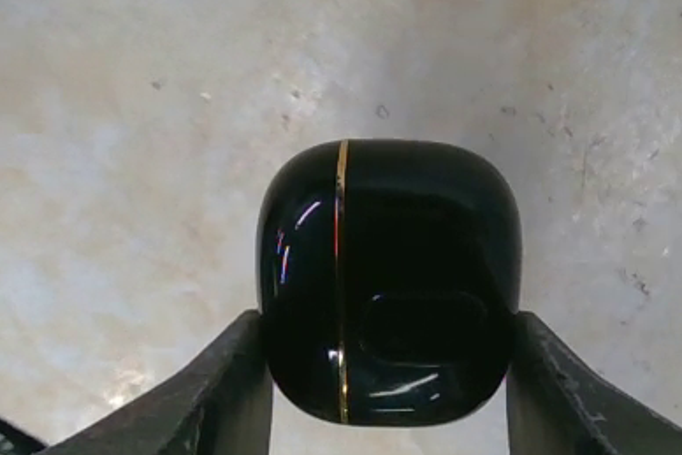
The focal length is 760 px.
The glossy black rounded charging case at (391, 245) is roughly 4 centimetres across.
